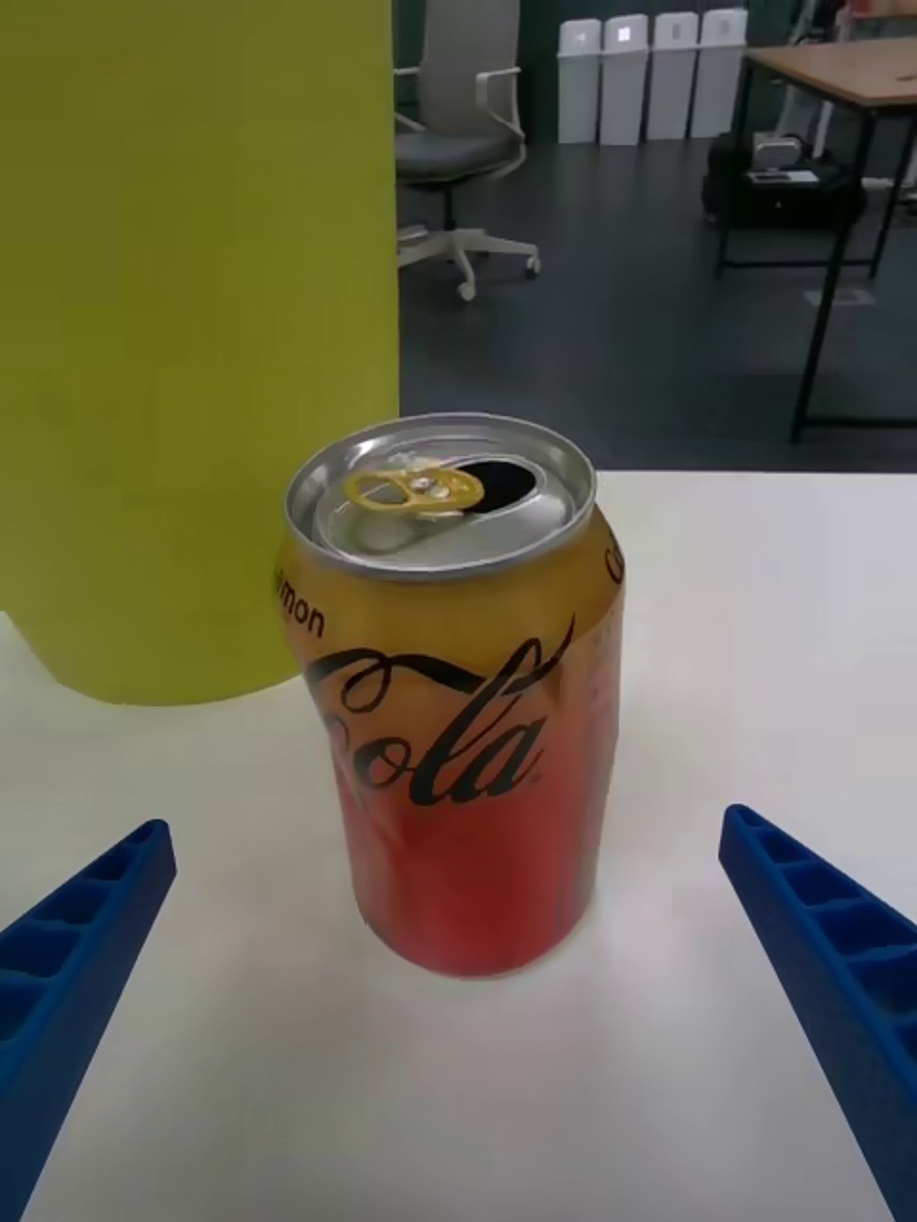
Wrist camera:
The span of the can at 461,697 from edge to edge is 5 cm.
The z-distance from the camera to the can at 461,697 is 12 cm.
